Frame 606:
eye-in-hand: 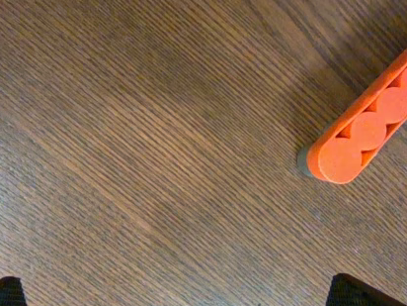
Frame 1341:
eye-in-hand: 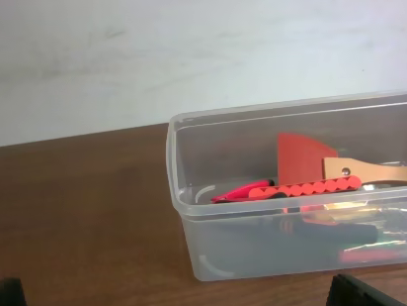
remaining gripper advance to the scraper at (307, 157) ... 283mm
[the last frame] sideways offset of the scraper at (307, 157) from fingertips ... Right by 153mm
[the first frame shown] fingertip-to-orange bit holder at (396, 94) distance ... 114mm
